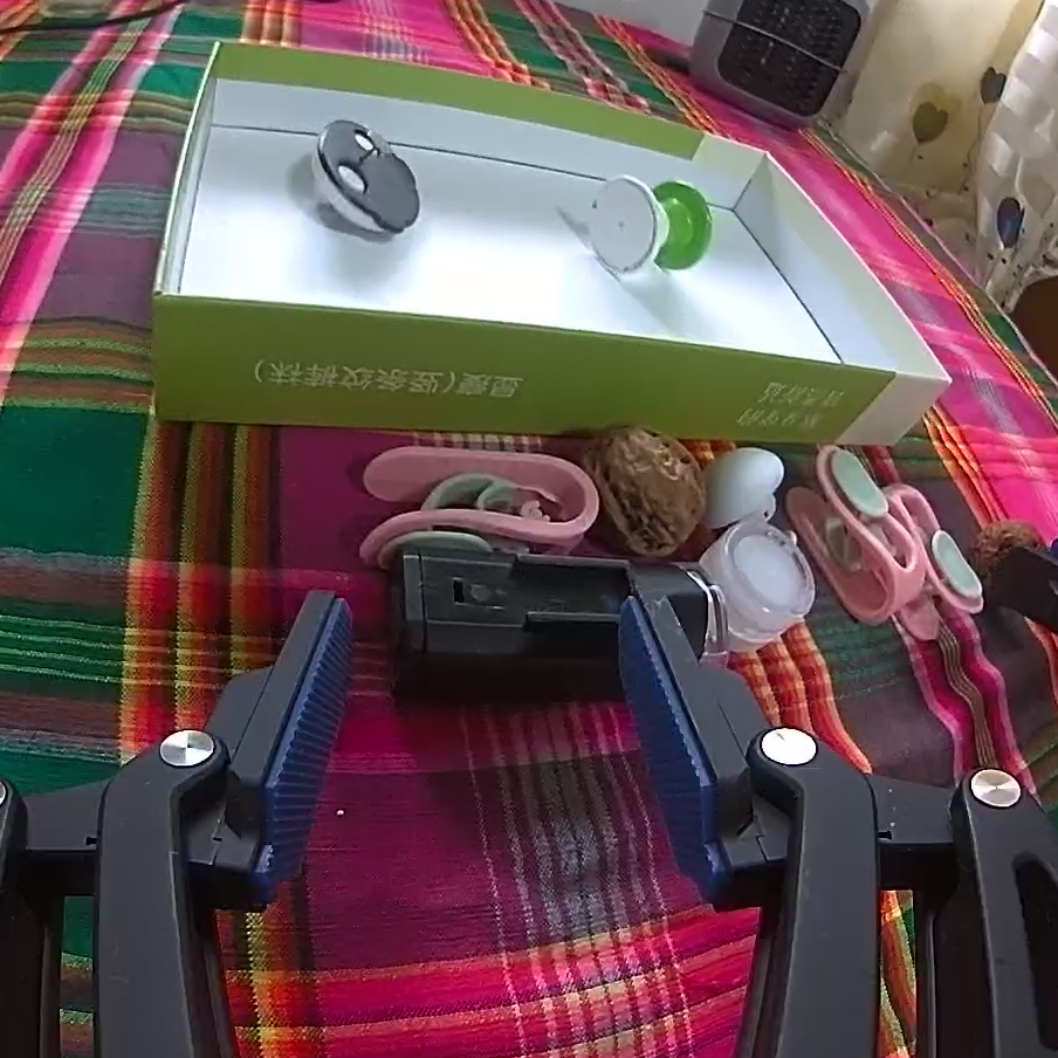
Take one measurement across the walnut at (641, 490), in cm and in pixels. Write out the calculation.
Actual size ≈ 2.4 cm
Edges: (600, 506), (700, 469)
Apparent size = √((700 − 600)² + (506 − 469)²) = 107 px
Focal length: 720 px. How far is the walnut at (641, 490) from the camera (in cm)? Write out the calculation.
Depth = focal length × actual size ÷ apparent size = 720 × 2.4 ÷ 107 = 16.1 cm
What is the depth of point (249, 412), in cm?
15.2
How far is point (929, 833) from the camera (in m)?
0.062
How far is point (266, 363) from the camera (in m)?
0.142
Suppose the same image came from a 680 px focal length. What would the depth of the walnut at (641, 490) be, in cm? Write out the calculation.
Depth = focal length × actual size ÷ apparent size = 680 × 2.4 ÷ 107 = 15.3 cm
